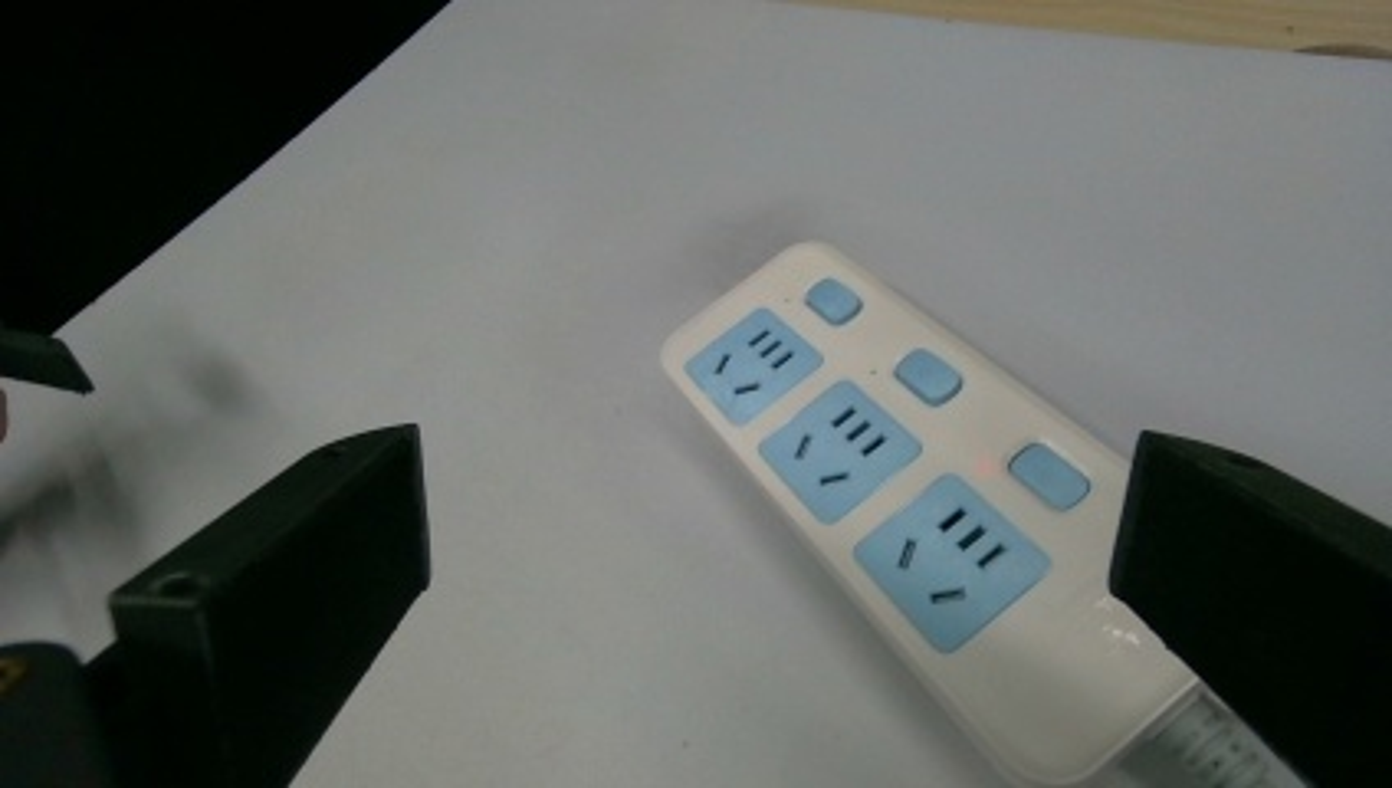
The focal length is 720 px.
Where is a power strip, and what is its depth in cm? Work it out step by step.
Location: (950, 494)
Opposite edges: (766, 266), (1151, 723)
Span in the image = √((1151 − 766)² + (723 − 266)²) = 598 px
Actual span ≈ 16.2 cm
Depth = focal length × actual span ÷ span in the image = 720 × 16.2 ÷ 598 = 19.5 cm
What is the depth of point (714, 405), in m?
0.219
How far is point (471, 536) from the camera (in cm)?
26.1
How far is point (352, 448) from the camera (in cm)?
8.4
